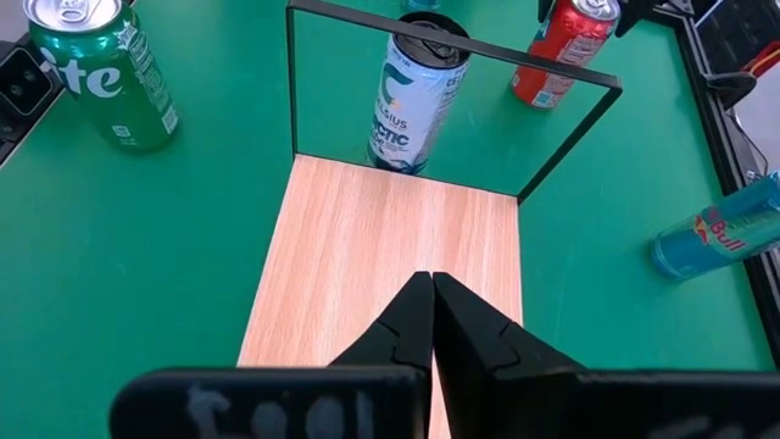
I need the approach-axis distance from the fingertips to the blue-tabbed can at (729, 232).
Close to 20.8 centimetres.
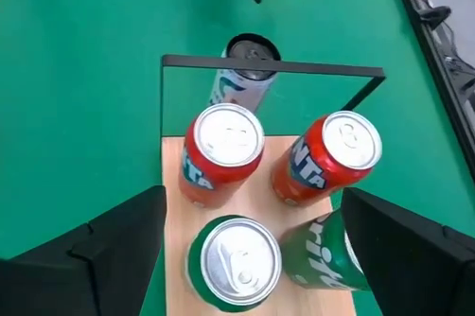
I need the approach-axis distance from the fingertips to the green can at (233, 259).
Close to 6.3 centimetres.
